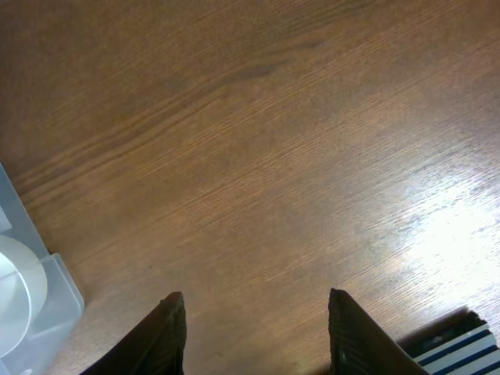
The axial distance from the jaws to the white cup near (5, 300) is 16.8 cm.
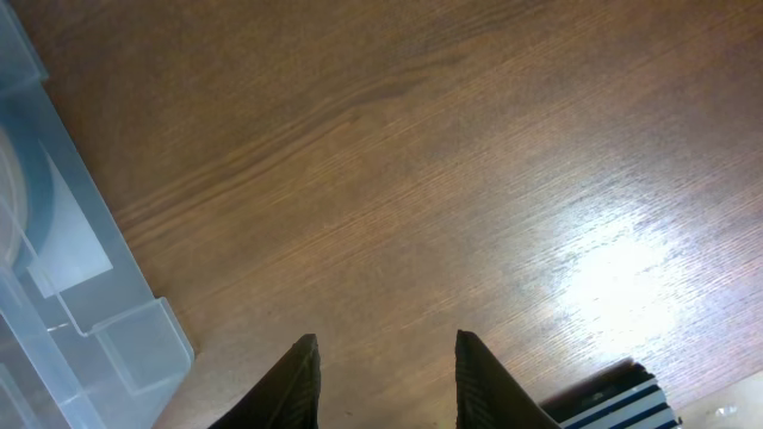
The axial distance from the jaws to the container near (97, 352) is 19.3 cm.
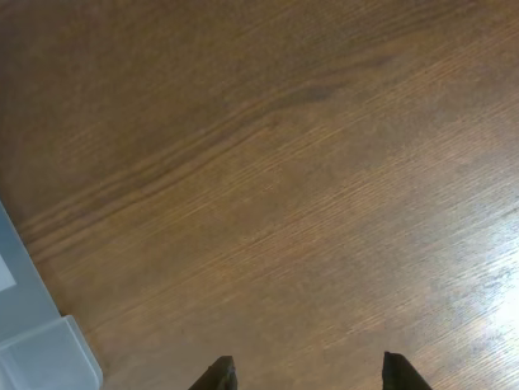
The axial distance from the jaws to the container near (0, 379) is 19.2 cm.
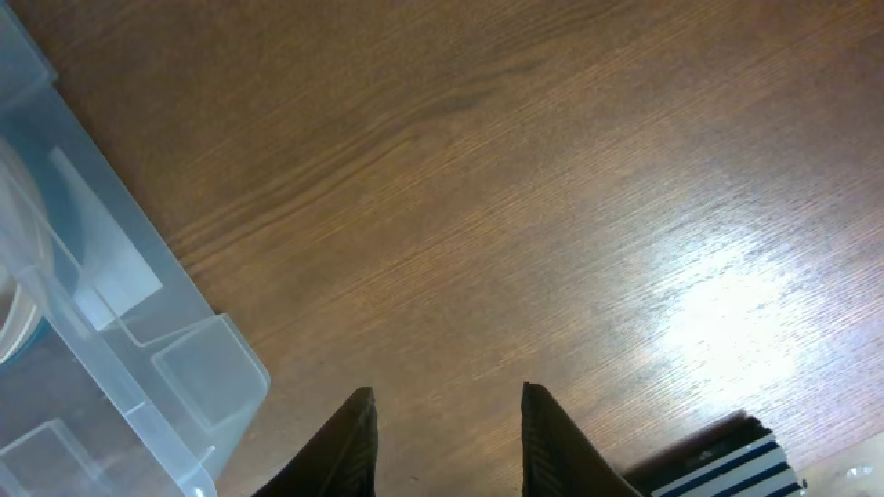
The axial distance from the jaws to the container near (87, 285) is 22.2 cm.
